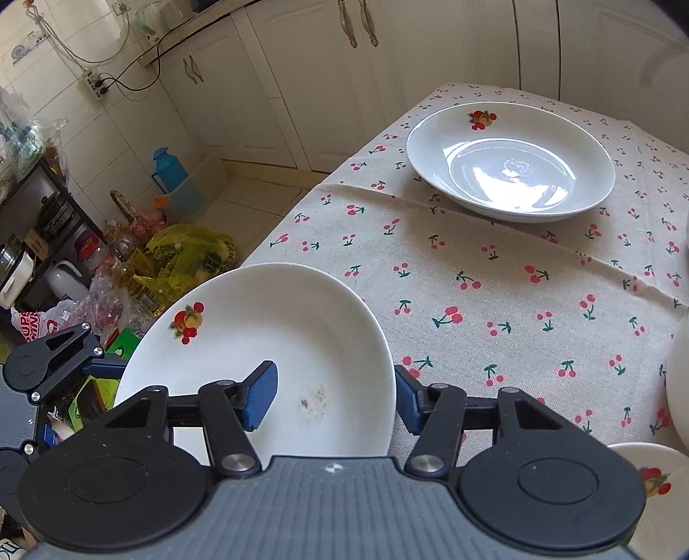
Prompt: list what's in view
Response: White plates with fruit decals, a table with a printed cloth, a gripper, pale cabinets, a blue jug, plastic bags, a black rack and wall outlets with cables.

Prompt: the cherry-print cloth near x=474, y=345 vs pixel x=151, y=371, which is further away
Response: That would be pixel x=151, y=371.

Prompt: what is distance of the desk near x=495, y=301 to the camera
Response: Roughly 17.4 centimetres from the viewpoint.

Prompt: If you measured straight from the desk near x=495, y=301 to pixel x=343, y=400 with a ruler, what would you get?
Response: Roughly 10.5 centimetres in a straight line.

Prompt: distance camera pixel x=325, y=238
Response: Close to 24.6 centimetres.

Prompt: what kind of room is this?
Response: Looks like a kitchen

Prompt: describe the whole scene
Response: A black and grey gripper has its blue-tipped fingers at the rim of a tilted white plate with a fruit decal and a small brownish smudge. Another white plate sits on a table covered in patterned fabric, with parts of more white dishes at the right edge. Behind are pale cabinets, a tiled wall and a cluttered floor with plastic bags and a blue jug.

